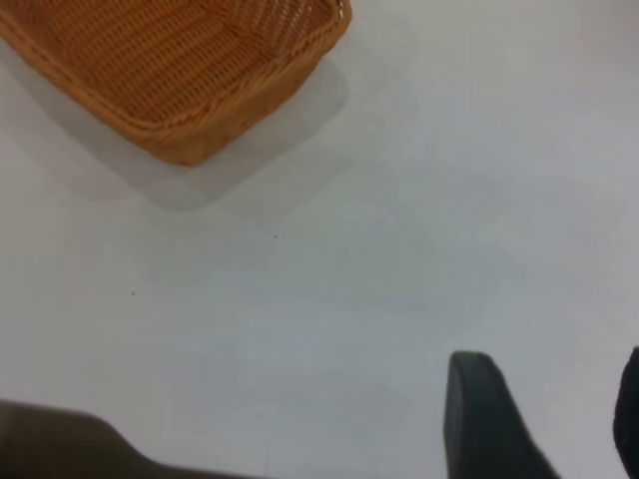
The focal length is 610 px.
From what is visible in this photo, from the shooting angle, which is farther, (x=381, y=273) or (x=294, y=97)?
(x=294, y=97)

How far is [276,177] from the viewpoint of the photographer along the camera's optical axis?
482mm

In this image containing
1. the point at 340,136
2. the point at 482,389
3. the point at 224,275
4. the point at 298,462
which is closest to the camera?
the point at 482,389

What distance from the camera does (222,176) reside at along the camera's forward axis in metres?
0.480

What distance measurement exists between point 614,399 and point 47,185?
0.440 m

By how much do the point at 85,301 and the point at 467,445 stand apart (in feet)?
1.261

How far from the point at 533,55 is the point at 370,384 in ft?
1.113

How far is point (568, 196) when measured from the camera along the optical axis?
49.1cm

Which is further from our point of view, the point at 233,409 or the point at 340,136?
the point at 340,136

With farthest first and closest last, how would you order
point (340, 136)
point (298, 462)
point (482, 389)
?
point (340, 136) > point (298, 462) > point (482, 389)

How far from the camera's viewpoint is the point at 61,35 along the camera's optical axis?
0.511 m

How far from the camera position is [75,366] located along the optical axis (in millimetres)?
410

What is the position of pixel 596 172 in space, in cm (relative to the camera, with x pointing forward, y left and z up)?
(50.2, -23.1, 5.9)

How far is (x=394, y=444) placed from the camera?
401 mm

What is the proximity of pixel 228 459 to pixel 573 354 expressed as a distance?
25.0cm

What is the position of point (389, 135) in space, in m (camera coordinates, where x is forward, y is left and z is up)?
(0.506, -0.063, 0.091)

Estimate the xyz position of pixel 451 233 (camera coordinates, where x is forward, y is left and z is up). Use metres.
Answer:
(0.471, -0.106, 0.009)

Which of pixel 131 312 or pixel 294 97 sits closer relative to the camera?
pixel 131 312

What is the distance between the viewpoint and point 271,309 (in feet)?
1.427

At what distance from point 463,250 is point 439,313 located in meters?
0.056

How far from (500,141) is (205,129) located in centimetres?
25.3

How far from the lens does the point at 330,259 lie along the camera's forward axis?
0.455 m

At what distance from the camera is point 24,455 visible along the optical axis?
0.384 meters
